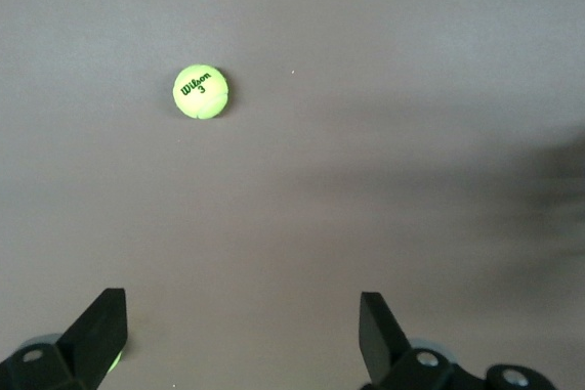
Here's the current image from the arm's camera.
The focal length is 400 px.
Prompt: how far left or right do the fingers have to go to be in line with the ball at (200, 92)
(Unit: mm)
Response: 72 millimeters to the left

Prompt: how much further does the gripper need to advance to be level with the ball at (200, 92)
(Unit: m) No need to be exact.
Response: around 0.32 meters

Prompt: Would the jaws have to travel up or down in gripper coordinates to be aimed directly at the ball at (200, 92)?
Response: up

